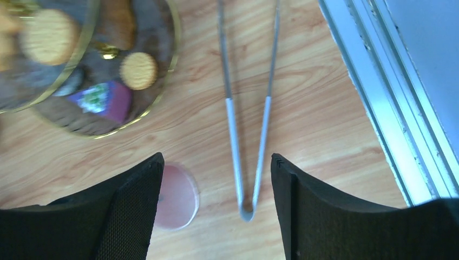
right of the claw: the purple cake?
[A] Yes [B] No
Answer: [B] No
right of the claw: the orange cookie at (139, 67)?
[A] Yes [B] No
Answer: [B] No
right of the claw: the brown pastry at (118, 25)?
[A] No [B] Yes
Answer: [A] No
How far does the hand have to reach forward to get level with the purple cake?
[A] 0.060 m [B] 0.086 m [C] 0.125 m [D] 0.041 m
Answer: [C] 0.125 m
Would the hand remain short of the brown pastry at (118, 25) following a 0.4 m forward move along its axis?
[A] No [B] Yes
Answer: [A] No
